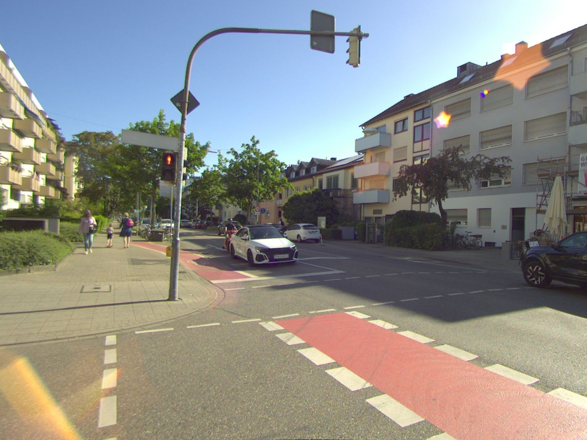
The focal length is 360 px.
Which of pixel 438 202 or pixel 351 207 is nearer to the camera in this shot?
pixel 438 202

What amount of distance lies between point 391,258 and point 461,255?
4.53 meters

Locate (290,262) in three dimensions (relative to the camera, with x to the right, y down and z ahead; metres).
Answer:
(-0.09, 1.54, 13.55)

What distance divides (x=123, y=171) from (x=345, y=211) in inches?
950

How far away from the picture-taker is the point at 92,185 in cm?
6294

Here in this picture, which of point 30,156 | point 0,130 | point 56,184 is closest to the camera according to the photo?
point 0,130

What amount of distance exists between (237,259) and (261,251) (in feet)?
7.95

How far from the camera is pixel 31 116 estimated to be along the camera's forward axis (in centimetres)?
3641

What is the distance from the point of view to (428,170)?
20888 millimetres

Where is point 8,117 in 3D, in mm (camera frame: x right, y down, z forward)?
(-26392, -9144, 35365)

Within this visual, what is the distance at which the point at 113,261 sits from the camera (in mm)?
12232

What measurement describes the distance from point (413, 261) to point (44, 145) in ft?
157

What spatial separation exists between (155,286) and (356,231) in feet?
70.0

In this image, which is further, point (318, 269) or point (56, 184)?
point (56, 184)

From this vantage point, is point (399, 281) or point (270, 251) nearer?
point (399, 281)

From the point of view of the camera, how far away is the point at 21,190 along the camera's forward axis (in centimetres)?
4074

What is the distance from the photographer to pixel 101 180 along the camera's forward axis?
59.3 metres

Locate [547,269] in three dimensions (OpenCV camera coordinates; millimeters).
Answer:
(6582, 1224, 8962)

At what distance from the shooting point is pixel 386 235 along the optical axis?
25.0 metres

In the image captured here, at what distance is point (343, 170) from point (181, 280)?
35.3m

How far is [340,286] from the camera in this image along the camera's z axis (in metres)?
8.73

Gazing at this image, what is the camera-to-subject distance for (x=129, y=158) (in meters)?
26.9

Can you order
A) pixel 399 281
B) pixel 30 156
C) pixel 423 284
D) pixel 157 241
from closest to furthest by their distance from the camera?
pixel 423 284 → pixel 399 281 → pixel 157 241 → pixel 30 156
